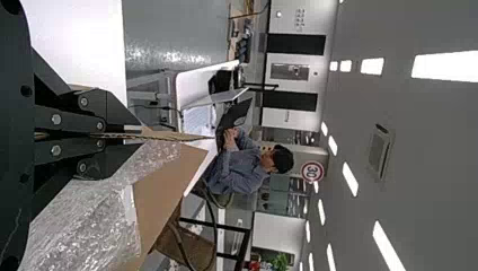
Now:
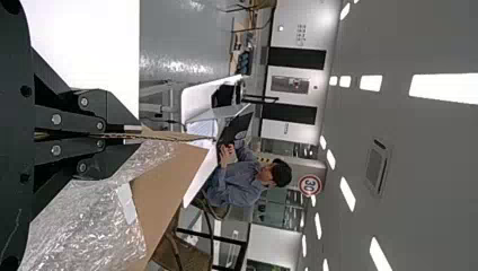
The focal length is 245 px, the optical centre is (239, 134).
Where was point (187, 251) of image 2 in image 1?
[191, 240]
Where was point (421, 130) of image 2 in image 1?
[423, 112]
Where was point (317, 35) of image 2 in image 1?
[316, 20]
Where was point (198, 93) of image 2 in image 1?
[195, 78]
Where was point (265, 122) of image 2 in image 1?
[265, 110]
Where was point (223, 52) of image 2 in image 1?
[221, 40]
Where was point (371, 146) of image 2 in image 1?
[373, 130]
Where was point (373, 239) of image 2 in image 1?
[376, 223]
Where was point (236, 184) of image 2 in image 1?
[238, 171]
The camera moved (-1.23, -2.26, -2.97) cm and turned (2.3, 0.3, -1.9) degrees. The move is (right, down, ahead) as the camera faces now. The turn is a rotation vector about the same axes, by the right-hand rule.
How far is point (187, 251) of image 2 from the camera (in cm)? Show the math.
In image 1: (191, 240)
Lens distortion: small
Corrected for the turn = (191, 240) rotated by (-2.3, -0.3, 1.9) degrees = (185, 250)
Parallax in x = 185 - 187 = -2 px, too small to triangulate
Depth by eye ≈ 181.6 cm
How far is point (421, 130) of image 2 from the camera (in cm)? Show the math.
In image 1: (423, 112)
Lens distortion: small
Corrected for the turn = (423, 112) rotated by (-2.3, -0.3, 1.9) degrees = (421, 128)
Parallax in y = 128 - 130 = -2 px, too small to triangulate
Depth by eye ≈ 284.1 cm
